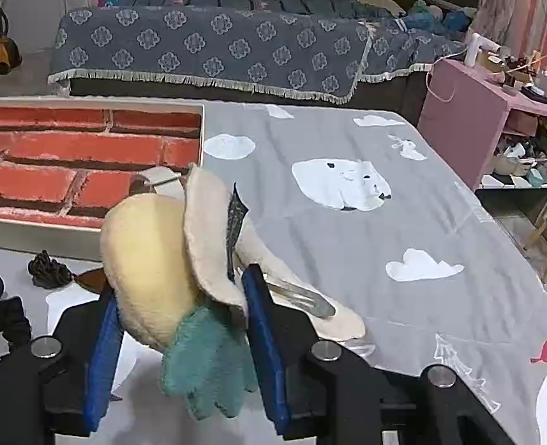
**Identify the one closer to the camera: the spot at pixel x=89, y=142 or the spot at pixel x=346, y=302.**
spot at pixel x=346, y=302

**Identify the one closer to the camera: the spot at pixel x=240, y=165 or the spot at pixel x=494, y=27.**
spot at pixel x=240, y=165

**Identify the one closer to the camera: the spot at pixel x=479, y=221 or the spot at pixel x=346, y=65.**
spot at pixel x=479, y=221

**Find the depth of the spot at pixel x=283, y=32. Report lengths in cm. Just the number.**
142.5

